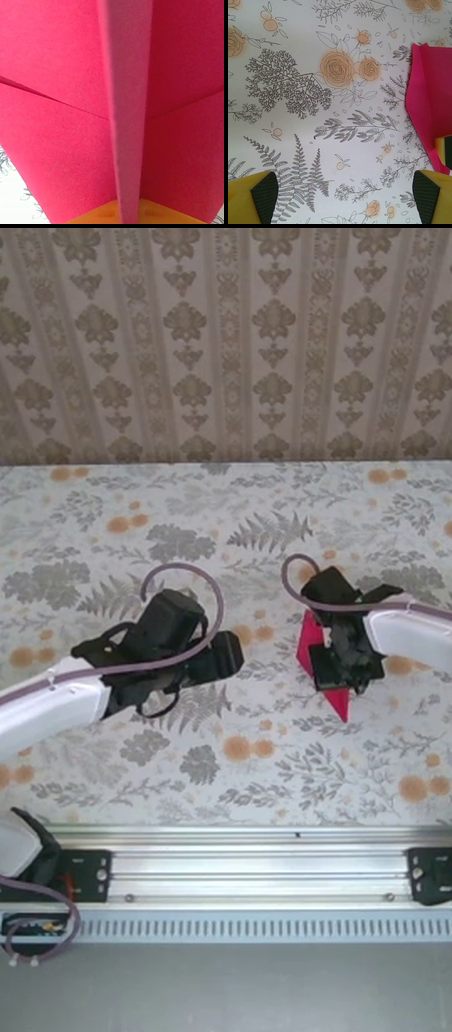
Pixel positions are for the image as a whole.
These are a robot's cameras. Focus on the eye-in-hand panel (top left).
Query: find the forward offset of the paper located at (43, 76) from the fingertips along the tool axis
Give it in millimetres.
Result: 6
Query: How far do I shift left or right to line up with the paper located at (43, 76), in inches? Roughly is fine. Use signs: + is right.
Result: -1
